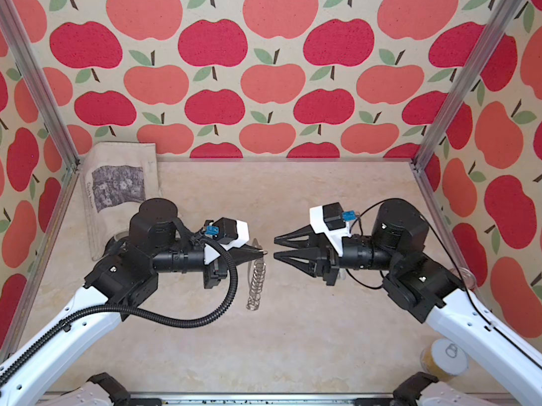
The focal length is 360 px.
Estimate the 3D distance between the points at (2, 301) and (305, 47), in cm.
101.2
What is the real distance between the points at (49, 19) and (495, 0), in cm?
110.0
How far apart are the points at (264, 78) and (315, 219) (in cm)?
63.6
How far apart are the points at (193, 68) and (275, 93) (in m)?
0.252
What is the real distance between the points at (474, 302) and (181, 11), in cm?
87.2
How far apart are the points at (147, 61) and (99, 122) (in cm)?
28.7
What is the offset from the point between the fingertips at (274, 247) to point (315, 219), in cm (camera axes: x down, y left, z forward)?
-5.5, -4.8, -8.8
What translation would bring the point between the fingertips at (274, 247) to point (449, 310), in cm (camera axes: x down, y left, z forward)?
6.5, -22.0, -13.4
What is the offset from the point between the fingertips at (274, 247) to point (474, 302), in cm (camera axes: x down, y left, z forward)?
5.6, -25.8, -12.8
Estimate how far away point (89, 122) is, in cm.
118.2
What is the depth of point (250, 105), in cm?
112.9
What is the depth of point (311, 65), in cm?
103.1
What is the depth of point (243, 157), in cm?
127.8
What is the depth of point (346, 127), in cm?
118.7
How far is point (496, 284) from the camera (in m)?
0.922
